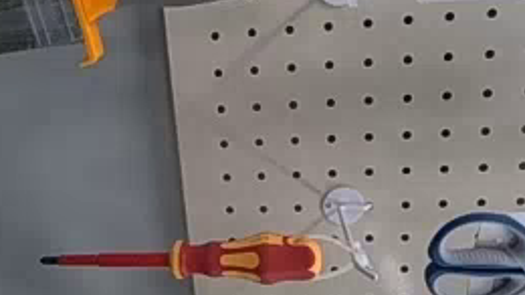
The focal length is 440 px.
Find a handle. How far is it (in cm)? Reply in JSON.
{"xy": [269, 257], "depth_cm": 27.9}
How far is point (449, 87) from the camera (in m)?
0.33
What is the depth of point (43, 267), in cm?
45.1
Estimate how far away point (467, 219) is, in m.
0.26
